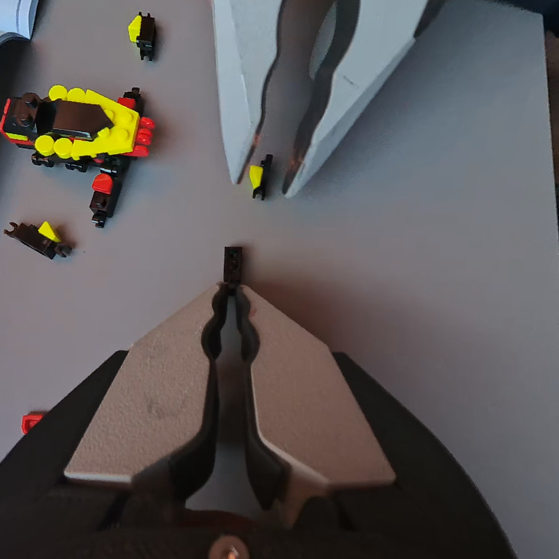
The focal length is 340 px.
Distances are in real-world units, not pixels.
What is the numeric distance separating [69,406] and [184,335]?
3.6 centimetres

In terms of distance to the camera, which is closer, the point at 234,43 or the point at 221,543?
the point at 221,543

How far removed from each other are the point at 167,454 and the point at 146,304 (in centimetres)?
9.3

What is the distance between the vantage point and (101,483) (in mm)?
55

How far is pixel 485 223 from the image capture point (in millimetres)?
195

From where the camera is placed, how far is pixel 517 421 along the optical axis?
0.530 feet

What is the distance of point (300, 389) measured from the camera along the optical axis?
8.2cm

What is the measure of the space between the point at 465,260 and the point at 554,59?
5.356ft

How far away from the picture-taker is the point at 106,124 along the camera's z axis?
0.14m

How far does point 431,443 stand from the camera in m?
0.07

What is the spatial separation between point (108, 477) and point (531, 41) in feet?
1.03

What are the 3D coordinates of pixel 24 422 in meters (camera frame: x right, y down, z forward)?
(-0.099, 0.056, 0.115)

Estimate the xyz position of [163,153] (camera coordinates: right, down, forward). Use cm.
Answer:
(-5.9, -6.1, 17.1)

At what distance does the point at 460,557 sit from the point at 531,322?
0.16 metres

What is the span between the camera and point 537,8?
0.25 meters

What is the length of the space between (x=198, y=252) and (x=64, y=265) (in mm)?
60

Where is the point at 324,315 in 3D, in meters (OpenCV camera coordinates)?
(0.019, 0.018, 0.160)

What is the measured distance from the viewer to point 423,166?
0.655 feet

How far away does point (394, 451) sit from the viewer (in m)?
0.07
